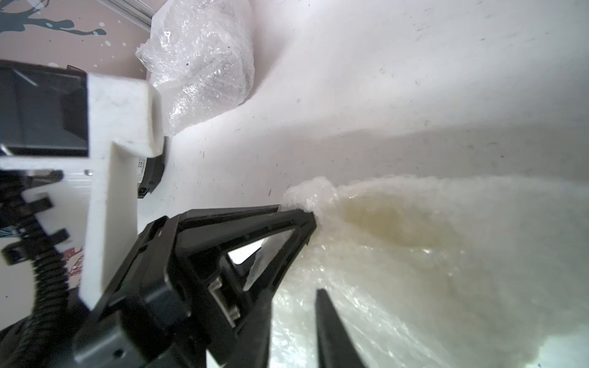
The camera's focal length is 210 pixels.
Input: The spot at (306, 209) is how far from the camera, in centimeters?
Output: 13.5 centimeters.
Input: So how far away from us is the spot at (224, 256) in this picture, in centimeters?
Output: 10.8 centimeters.
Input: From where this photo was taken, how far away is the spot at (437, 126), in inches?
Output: 6.1 inches.
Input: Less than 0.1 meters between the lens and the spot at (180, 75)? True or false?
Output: False.
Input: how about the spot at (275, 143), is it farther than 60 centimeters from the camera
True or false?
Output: False.
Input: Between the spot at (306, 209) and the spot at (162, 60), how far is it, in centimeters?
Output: 24.0 centimeters.
